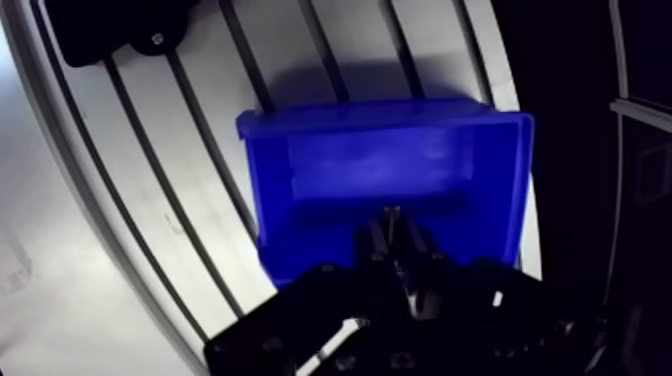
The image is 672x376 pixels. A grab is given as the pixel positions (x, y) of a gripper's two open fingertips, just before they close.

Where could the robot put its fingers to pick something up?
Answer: [[378, 91], [380, 136]]

